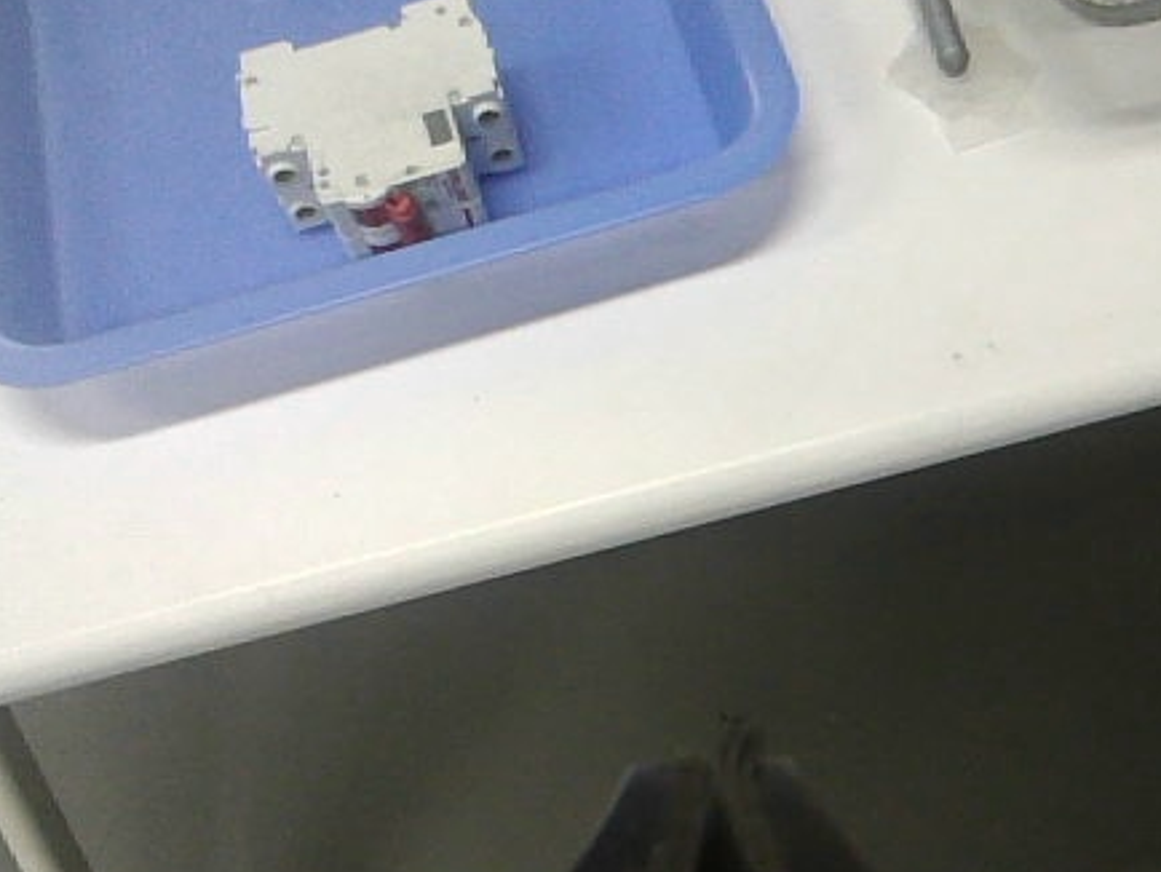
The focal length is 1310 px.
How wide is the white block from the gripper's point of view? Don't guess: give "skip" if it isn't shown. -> 2.9 inches
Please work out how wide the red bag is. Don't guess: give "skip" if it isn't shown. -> skip
